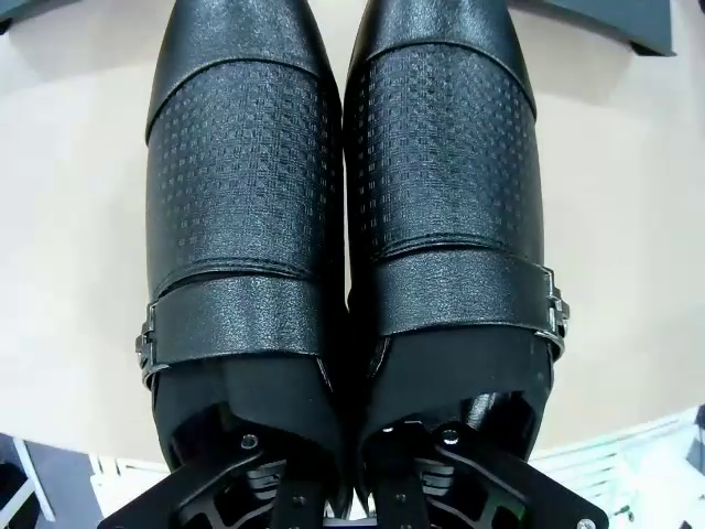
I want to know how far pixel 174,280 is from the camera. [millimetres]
107 millimeters.
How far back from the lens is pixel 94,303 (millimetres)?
275 millimeters.
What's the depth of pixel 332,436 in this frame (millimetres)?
100 millimeters.
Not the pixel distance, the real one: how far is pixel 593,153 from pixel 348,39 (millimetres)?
229 millimeters.
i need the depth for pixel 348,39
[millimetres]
265 millimeters.
